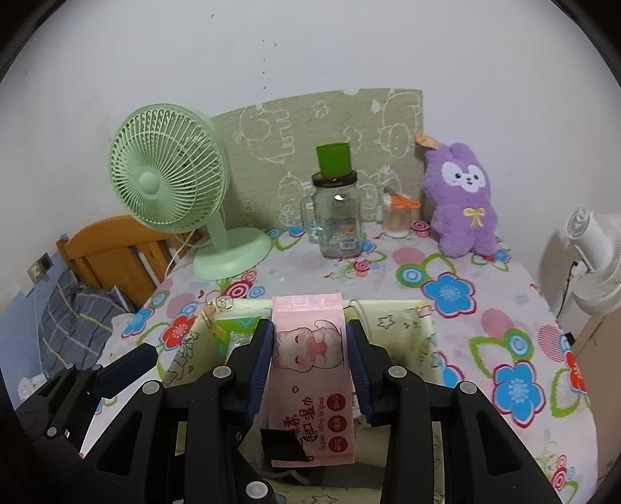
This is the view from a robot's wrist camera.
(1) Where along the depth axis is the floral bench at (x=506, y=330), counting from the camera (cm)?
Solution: 21.7 centimetres
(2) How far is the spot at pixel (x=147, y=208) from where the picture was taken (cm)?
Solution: 29.8 centimetres
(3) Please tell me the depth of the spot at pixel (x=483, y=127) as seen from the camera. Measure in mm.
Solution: 352 millimetres
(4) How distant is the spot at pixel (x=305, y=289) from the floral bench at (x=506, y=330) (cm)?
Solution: 29.5 centimetres
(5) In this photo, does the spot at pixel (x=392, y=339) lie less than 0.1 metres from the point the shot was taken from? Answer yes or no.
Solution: no
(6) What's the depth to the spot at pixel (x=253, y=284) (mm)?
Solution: 385 millimetres
